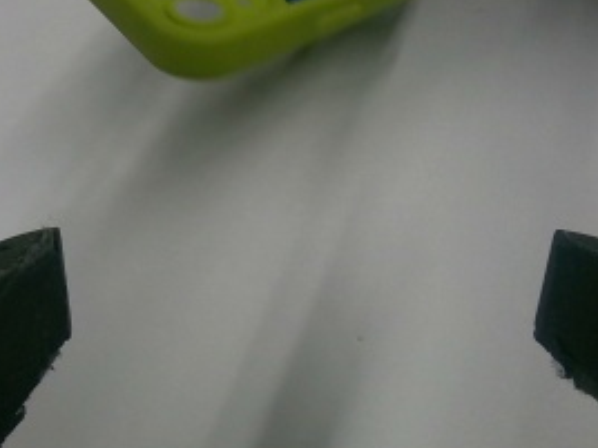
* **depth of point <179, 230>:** 0.184m
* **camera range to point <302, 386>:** 0.164m
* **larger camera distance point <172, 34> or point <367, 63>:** point <367, 63>
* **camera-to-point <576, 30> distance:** 0.255m
